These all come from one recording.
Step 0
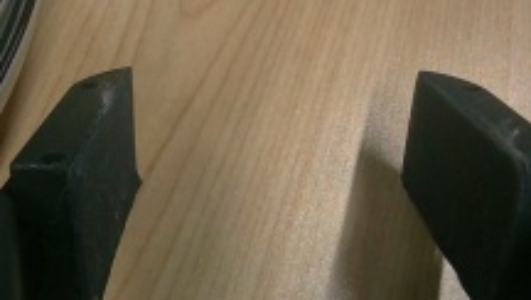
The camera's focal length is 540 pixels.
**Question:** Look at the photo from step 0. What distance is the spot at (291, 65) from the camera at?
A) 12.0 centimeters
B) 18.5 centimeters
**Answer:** A)

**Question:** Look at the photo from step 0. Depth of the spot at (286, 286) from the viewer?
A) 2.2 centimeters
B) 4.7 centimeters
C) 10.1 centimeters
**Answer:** C)

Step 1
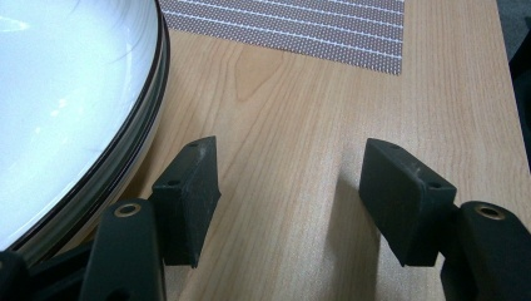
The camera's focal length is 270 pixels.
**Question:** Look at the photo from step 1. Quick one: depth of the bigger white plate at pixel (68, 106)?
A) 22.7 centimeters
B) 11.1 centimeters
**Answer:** B)

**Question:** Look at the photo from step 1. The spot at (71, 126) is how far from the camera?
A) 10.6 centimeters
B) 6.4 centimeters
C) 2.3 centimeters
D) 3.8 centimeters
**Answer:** A)

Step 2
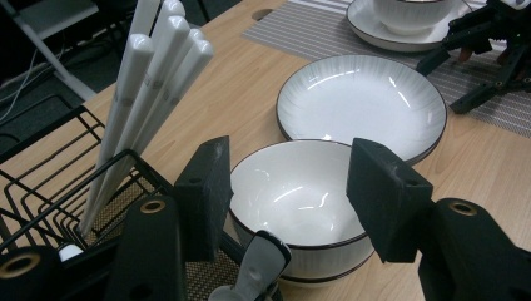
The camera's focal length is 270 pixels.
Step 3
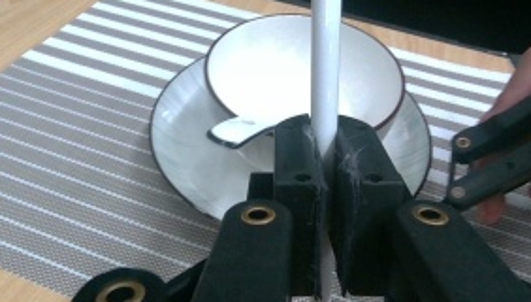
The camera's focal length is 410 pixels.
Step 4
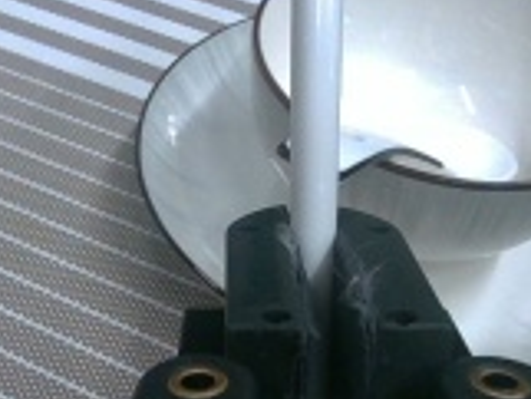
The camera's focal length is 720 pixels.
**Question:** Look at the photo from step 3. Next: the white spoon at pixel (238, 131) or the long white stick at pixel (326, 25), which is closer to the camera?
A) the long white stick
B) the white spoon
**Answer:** A)

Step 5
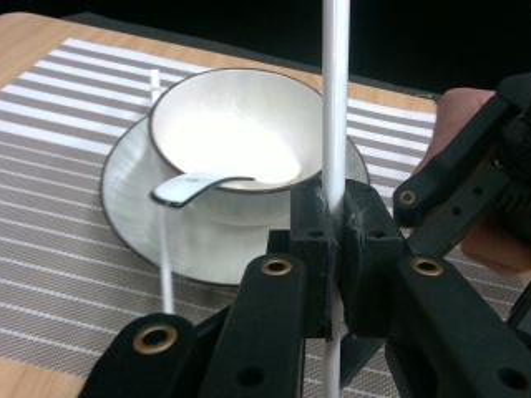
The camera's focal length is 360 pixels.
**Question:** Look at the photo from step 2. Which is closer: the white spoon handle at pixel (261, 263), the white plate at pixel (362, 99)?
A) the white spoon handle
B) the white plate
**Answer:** A)

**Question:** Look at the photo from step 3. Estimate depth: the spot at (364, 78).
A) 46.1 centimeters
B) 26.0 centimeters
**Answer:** B)

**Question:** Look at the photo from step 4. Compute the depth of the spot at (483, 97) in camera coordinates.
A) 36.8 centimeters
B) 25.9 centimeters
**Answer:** B)

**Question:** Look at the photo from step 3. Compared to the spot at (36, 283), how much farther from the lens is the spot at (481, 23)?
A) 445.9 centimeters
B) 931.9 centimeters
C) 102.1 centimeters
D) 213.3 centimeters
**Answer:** C)

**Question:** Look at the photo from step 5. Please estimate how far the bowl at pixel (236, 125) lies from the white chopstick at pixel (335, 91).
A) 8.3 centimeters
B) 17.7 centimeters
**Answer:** B)

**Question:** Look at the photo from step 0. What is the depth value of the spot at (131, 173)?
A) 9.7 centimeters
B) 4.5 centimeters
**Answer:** A)

